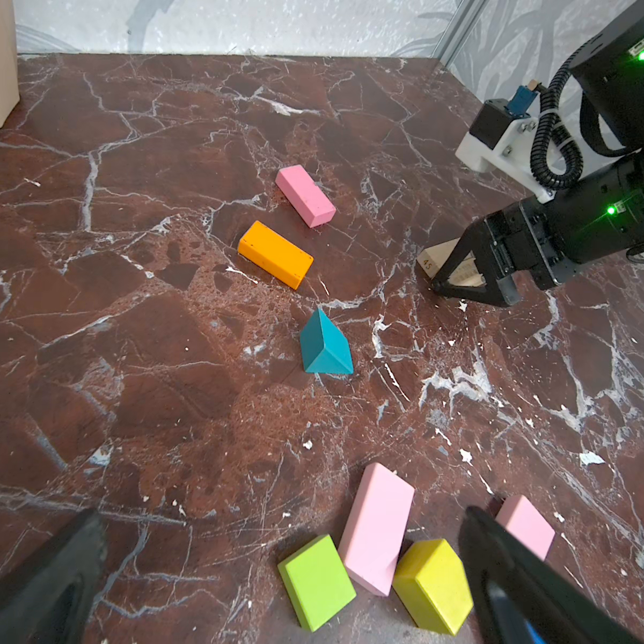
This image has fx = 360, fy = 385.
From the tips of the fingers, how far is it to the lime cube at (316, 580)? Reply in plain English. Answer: Something like 12.5cm.
